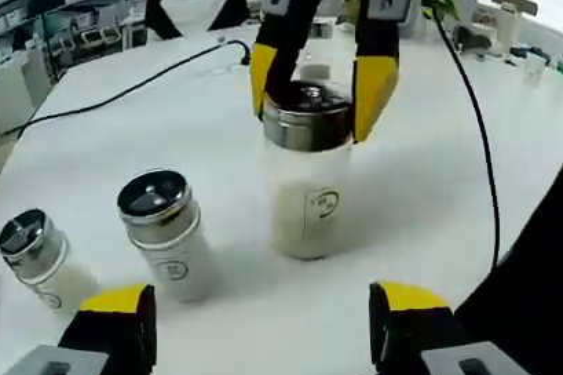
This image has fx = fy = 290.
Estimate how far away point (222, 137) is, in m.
0.369
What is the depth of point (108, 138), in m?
0.394
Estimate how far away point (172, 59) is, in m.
0.742
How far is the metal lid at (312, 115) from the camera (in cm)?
15.3
